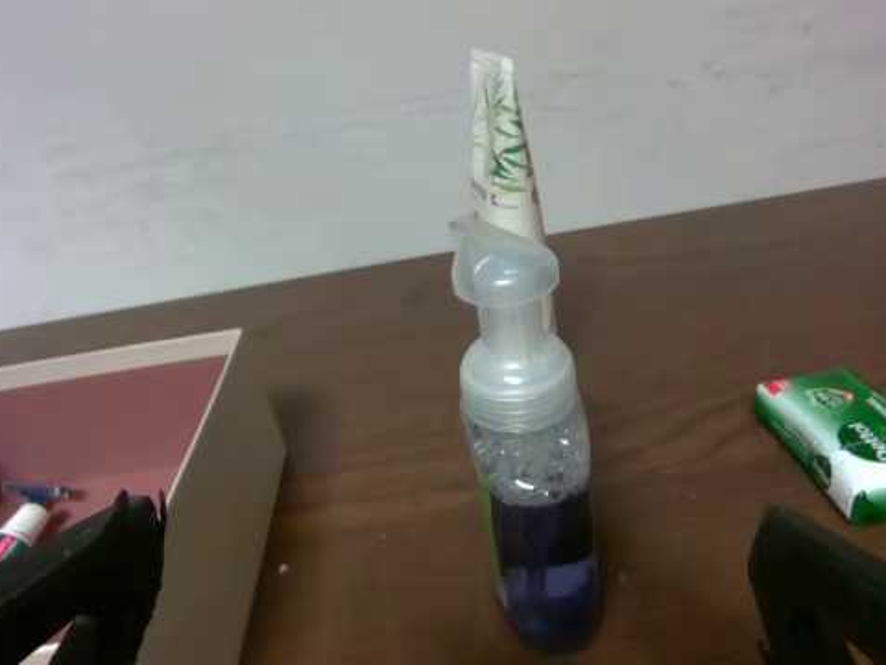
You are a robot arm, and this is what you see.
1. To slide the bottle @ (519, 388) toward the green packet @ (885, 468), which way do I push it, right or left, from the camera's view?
right
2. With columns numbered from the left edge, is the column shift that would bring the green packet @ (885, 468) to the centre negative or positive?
negative
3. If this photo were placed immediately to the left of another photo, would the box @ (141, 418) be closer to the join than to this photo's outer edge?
no
